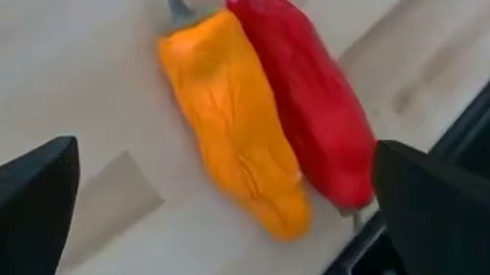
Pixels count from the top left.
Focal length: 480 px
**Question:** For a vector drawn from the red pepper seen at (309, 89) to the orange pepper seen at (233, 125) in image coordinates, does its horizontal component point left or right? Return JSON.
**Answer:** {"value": "left"}

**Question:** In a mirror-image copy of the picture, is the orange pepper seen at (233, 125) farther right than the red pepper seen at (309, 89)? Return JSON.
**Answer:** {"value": "yes"}

